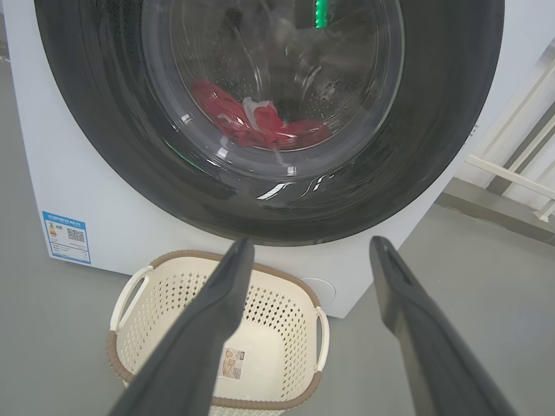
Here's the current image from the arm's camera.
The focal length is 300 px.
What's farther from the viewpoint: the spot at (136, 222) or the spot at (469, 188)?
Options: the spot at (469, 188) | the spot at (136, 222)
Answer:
the spot at (469, 188)
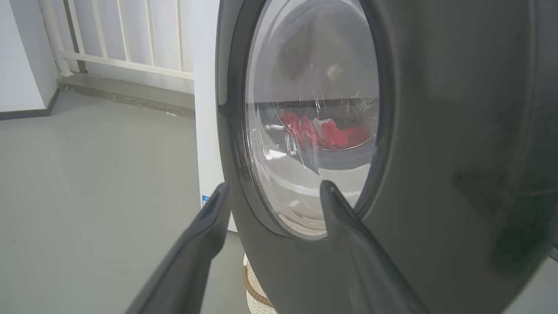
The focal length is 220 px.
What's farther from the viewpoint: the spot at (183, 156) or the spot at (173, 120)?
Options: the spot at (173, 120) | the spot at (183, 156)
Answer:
the spot at (173, 120)
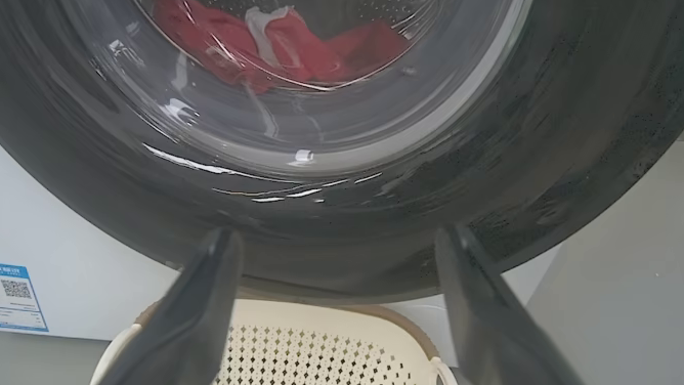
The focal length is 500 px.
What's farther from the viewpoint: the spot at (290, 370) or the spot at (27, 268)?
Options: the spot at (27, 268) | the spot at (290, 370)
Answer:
the spot at (290, 370)
